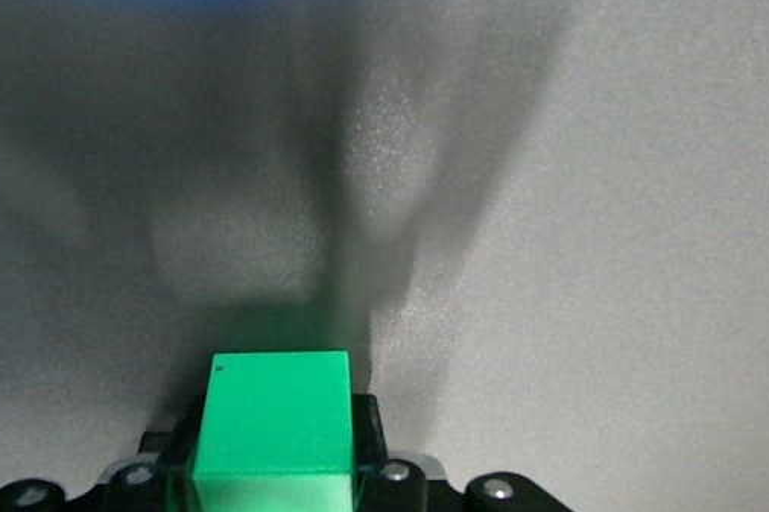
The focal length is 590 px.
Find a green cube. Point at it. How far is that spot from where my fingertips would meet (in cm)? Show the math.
Where the fingertips would meet: at (283, 454), depth: about 16.4 cm
Green cube: at (274, 464), depth: about 12.4 cm
Ahead = object depth - fingertip depth = 12.4 - 16.4 = -4.0 cm
Right of the fingertips: about 0.0 cm
Down from the fingertips: about -1.3 cm
Distance = sqrt(ahead^2 + right^2 + down^2) = sqrt((-4.0)^2 + 0.0^2 + (-1.3)^2) = 4.2 cm
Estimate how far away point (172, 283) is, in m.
0.138
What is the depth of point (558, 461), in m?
0.180
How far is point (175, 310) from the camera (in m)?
0.143
